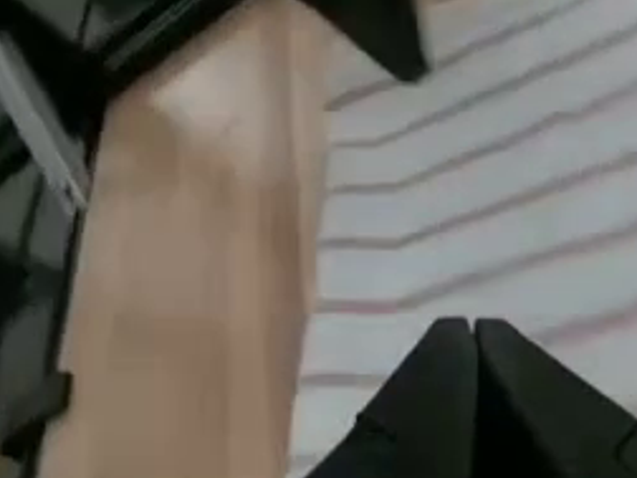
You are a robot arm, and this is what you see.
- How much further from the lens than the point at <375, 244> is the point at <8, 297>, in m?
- 2.203 m behind.
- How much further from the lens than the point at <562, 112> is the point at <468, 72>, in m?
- 0.053 m behind.
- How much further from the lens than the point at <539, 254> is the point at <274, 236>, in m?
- 0.117 m behind.
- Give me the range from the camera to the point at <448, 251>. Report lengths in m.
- The depth is 0.326 m.
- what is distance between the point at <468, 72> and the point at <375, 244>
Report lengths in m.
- Estimated: 0.093 m.
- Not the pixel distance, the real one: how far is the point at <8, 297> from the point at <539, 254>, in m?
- roughly 2.485 m
